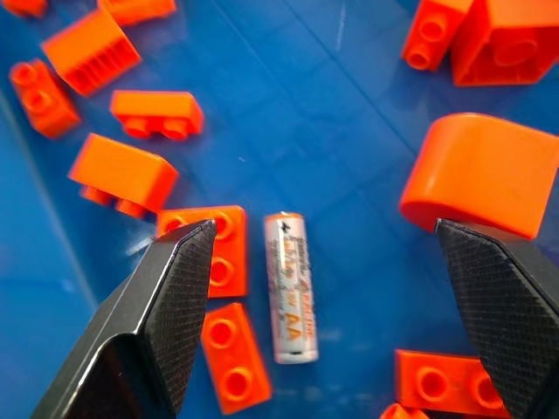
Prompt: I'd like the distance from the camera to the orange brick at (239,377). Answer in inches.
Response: In this image, the depth of the orange brick at (239,377) is roughly 4.4 in.

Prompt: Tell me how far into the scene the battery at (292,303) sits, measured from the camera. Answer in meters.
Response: The battery at (292,303) has a depth from the camera of 0.117 m.

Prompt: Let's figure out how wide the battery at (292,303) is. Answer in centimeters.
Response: The battery at (292,303) measures 1.5 cm across.

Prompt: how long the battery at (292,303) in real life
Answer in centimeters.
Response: The longest measurement of the battery at (292,303) is around 5.1 cm.

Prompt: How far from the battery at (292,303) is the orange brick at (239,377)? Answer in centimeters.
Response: The Euclidean distance from the orange brick at (239,377) to the battery at (292,303) measures 2.9 cm.

